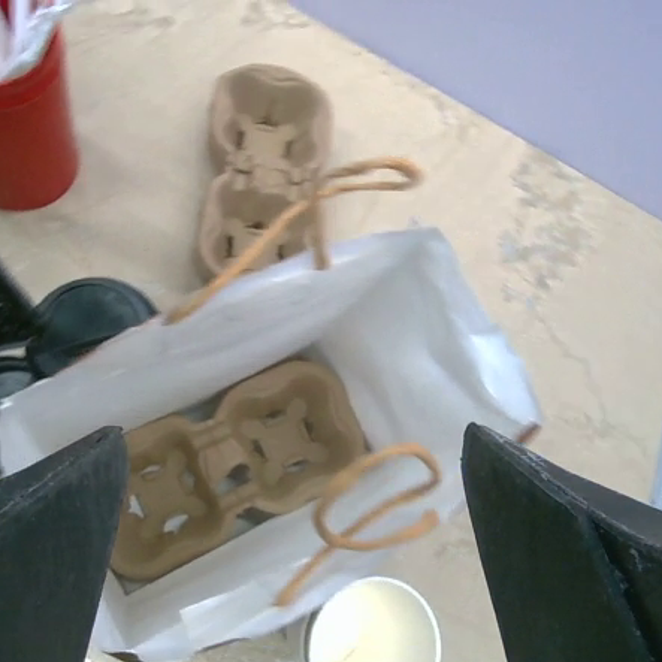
the red cup @ <15, 118> L/R:
left
the lidless white cup @ <371, 649> L/R:
right
the bag @ <392, 317> L/R:
right
